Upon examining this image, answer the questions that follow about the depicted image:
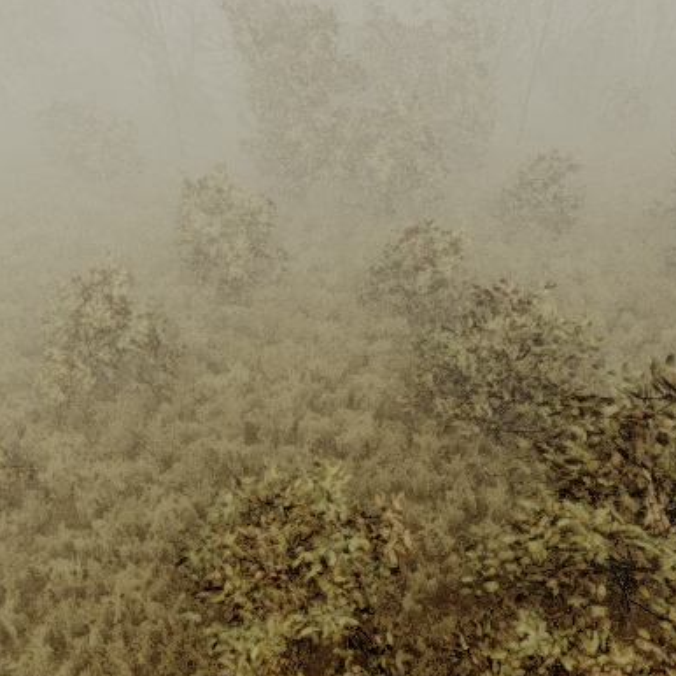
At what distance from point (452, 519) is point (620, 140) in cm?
2181

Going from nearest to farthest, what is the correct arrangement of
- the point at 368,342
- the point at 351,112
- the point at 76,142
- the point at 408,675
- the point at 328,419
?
1. the point at 408,675
2. the point at 328,419
3. the point at 368,342
4. the point at 351,112
5. the point at 76,142

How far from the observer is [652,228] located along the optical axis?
15.3 metres

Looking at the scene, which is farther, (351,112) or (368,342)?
(351,112)

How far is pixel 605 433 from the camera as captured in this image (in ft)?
17.0

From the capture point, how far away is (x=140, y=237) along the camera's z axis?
14730mm

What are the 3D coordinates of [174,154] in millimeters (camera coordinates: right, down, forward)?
(-6389, -7055, 21572)

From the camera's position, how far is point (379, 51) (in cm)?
1817

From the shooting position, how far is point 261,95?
16286 mm

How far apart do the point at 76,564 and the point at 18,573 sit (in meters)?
0.62

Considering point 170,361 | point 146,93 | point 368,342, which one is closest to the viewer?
point 170,361

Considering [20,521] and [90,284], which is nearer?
[20,521]

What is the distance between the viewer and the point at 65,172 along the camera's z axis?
19.5m

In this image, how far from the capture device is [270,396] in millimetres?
9126

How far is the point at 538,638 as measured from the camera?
3.99 m

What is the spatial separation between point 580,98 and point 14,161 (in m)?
24.7

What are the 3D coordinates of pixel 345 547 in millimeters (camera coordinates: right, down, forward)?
(49, 1603, 4242)

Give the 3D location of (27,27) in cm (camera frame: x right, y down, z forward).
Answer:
(-1381, -1373, 2448)

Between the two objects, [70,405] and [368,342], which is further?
[368,342]

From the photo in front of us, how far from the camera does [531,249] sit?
1493cm

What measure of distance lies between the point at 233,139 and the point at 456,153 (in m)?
9.21

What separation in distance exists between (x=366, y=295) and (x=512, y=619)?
8047 millimetres
